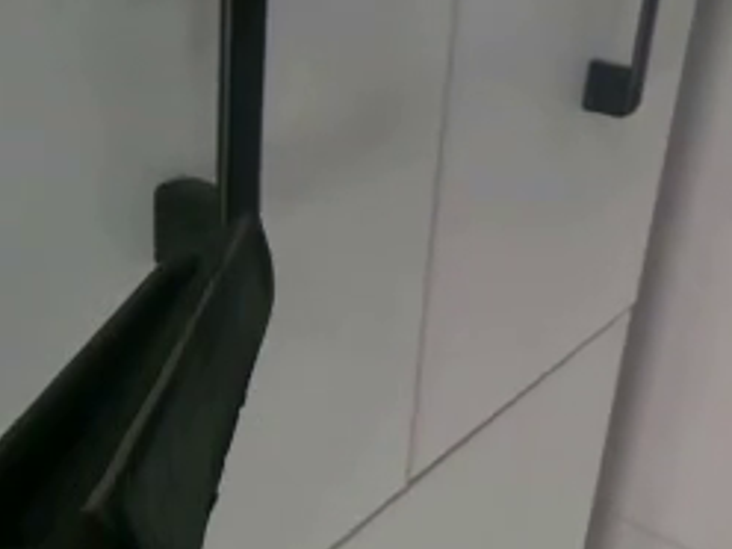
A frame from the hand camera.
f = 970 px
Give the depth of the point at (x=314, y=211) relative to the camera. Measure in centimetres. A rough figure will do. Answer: approx. 26 centimetres
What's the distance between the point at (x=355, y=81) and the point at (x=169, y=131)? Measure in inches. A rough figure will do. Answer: approx. 2 inches
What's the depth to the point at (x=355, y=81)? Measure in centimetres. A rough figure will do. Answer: approx. 26 centimetres
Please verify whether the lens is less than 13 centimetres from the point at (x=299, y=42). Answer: nope
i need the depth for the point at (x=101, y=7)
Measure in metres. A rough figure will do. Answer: approx. 0.20 metres
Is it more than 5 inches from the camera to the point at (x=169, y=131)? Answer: yep
